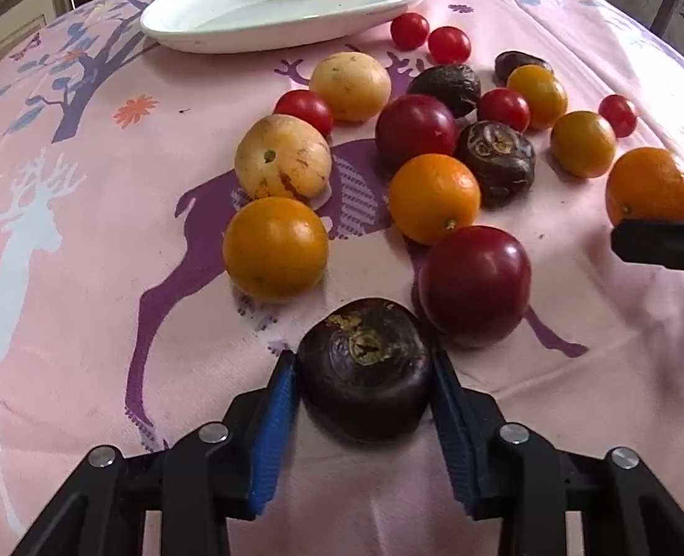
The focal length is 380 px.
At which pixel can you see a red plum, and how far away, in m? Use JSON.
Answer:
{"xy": [473, 283], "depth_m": 0.109}

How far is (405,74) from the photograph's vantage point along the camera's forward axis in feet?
0.714

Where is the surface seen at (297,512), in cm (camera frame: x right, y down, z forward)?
(-1.5, 7.5, 10.5)

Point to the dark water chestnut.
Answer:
[366, 368]

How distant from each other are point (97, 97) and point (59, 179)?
0.293 feet

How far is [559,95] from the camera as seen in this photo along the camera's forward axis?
173 mm

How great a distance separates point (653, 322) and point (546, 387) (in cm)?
6.8

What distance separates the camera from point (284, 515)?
0.344ft

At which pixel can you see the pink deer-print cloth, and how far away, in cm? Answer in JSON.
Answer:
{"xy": [56, 343], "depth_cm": 13.3}

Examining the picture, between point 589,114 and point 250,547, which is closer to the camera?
point 250,547

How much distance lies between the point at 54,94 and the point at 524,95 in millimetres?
371

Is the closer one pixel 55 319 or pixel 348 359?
pixel 348 359

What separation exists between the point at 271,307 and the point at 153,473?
0.269ft

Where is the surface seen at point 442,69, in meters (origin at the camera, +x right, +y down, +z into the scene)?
(0.048, -0.101, 0.162)

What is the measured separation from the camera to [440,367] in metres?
0.109

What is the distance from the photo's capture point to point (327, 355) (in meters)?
0.110

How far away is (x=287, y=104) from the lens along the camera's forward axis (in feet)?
0.539

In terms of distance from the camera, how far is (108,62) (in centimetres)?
25.5

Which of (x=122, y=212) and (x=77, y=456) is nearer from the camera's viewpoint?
(x=77, y=456)

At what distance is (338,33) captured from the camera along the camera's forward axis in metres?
0.208
